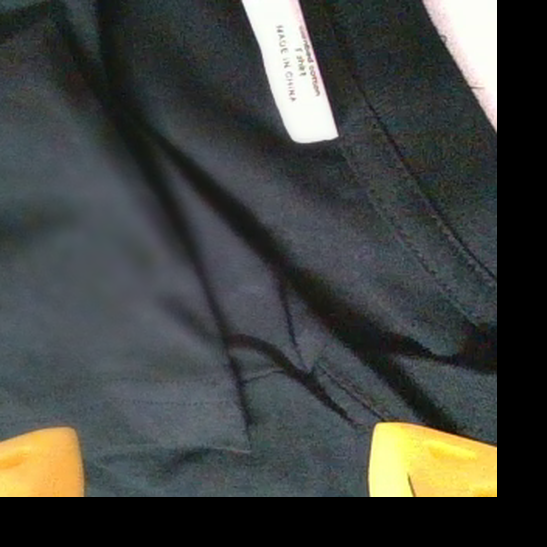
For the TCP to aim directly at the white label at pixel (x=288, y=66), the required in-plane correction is 1 cm right and 5 cm up.
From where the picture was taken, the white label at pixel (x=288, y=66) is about 13 cm away.
